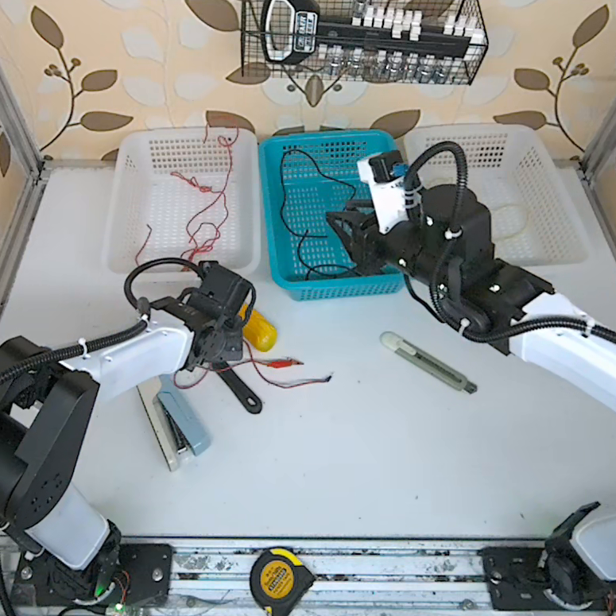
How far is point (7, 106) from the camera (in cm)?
113.2
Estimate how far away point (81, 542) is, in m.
0.62
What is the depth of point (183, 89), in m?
1.12
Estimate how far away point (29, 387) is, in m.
0.51
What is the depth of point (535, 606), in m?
0.73
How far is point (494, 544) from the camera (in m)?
0.78
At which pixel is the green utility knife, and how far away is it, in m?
(389, 339), 0.964 m
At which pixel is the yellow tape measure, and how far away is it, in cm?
(278, 579), 72.0 cm
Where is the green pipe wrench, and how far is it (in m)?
(253, 404), 0.898 m
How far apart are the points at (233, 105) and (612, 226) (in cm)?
79.6
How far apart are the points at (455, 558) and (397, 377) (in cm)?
25.7
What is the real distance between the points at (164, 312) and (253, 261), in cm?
30.2
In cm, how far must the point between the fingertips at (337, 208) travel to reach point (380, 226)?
10.5
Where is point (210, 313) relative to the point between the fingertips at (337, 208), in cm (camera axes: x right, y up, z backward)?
-16.4, -13.2, 5.1
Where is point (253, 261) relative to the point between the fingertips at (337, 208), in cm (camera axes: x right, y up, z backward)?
-11.9, -8.2, -16.8
